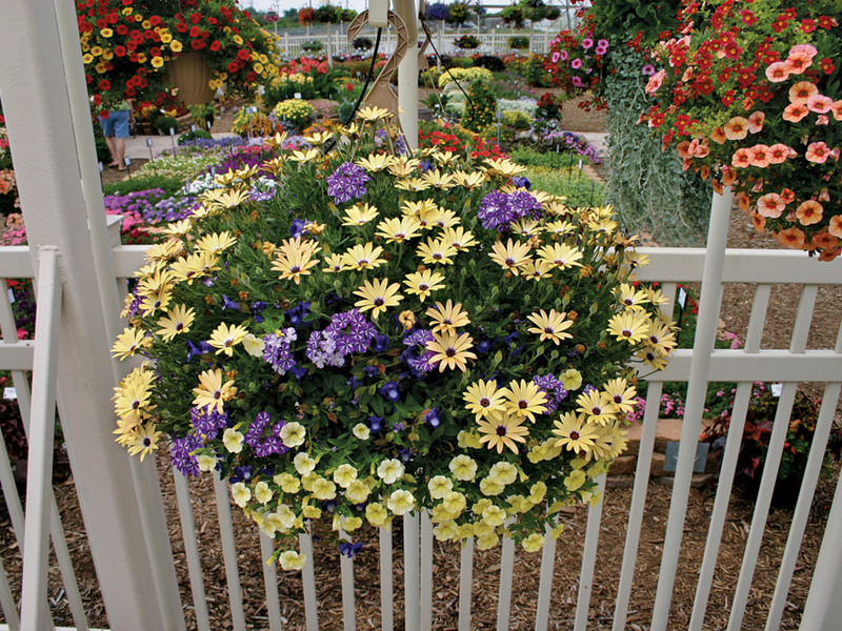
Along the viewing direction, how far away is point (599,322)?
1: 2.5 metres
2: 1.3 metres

2: 1.3 metres

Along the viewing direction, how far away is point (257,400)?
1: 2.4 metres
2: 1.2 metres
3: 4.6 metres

2: 1.2 metres

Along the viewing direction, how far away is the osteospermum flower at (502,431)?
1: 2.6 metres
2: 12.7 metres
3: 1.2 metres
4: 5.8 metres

3: 1.2 metres

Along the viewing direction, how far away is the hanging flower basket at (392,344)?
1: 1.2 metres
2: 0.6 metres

1: 1.2 metres

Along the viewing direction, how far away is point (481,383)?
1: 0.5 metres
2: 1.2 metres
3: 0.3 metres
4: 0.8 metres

2: 1.2 metres

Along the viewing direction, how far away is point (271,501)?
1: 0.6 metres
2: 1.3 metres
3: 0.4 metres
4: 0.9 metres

2: 1.3 metres

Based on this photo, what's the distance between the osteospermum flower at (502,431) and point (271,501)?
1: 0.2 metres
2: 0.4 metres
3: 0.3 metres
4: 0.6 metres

3: 0.3 metres

